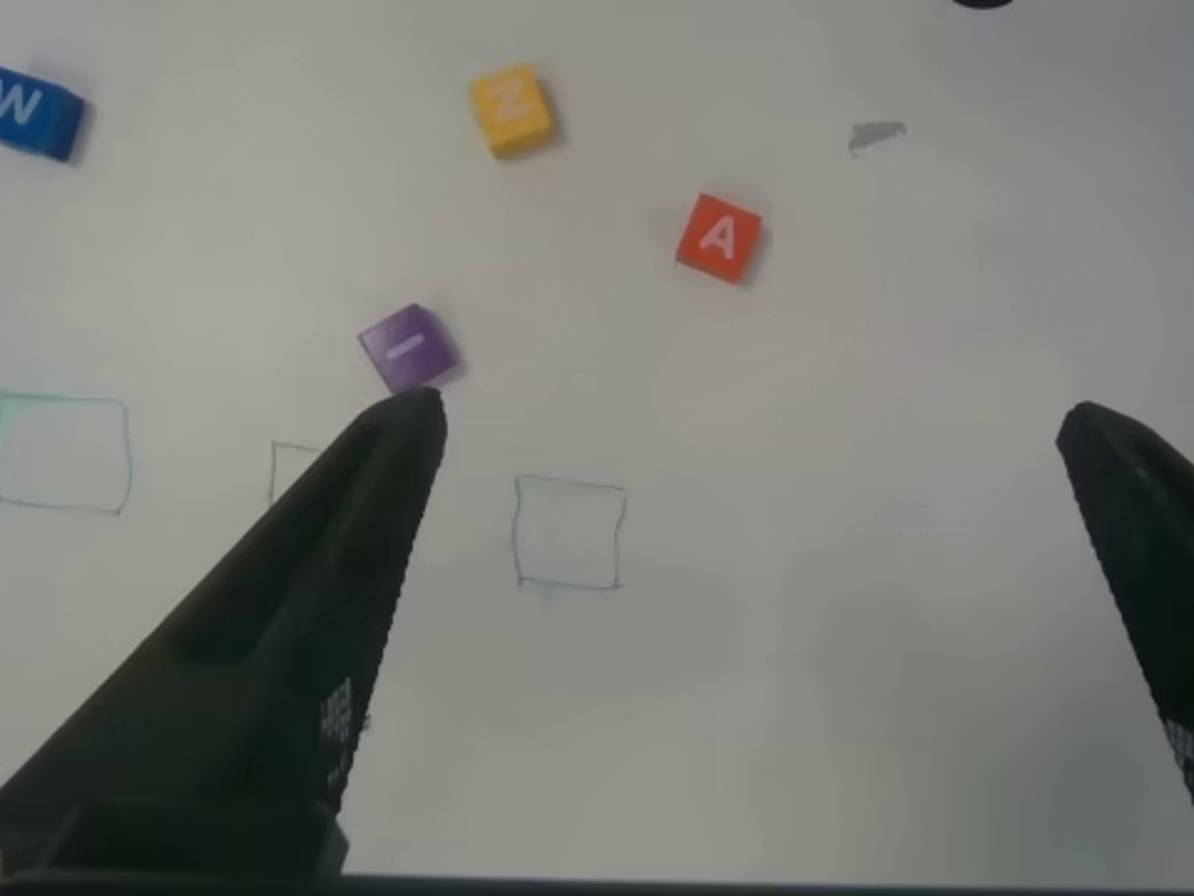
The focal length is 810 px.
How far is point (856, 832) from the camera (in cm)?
38.1
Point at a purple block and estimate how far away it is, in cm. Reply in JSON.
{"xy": [409, 347], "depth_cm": 35.1}
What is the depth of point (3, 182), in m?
0.35
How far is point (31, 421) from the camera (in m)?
0.36
